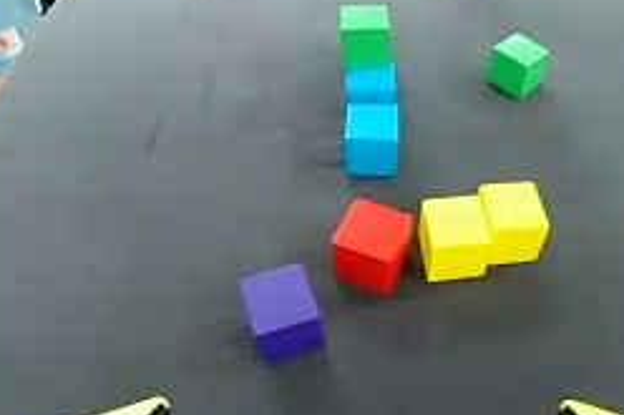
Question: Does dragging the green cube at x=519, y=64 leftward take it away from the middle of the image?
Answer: No.

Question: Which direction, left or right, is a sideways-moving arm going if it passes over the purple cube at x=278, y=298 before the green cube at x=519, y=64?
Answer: Right.

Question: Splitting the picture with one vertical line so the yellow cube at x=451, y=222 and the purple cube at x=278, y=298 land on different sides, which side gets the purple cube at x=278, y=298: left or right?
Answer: Left.

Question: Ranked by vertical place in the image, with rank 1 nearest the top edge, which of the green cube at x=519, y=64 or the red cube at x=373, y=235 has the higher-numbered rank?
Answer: The red cube.

